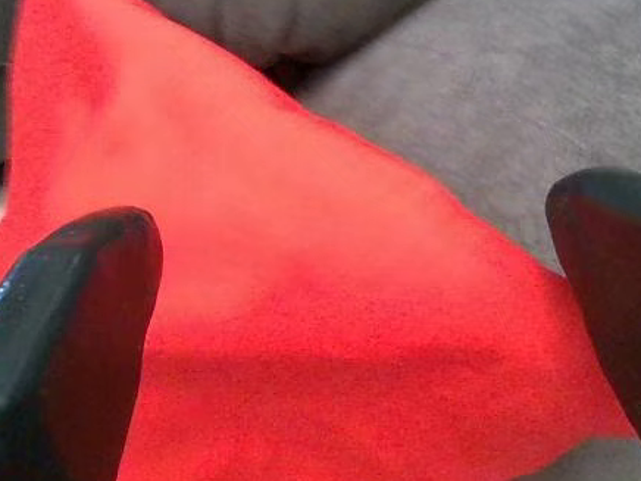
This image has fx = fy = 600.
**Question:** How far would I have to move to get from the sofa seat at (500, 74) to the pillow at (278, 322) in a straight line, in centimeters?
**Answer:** 12.6

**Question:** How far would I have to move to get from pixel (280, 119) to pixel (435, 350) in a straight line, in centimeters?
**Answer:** 8.4

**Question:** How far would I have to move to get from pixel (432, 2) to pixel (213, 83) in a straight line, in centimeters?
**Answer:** 9.7

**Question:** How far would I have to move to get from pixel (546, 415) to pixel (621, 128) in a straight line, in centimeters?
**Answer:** 9.8

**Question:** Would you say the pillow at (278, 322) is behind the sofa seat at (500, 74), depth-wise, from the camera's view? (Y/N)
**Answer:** N

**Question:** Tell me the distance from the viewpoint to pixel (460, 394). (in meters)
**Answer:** 0.110

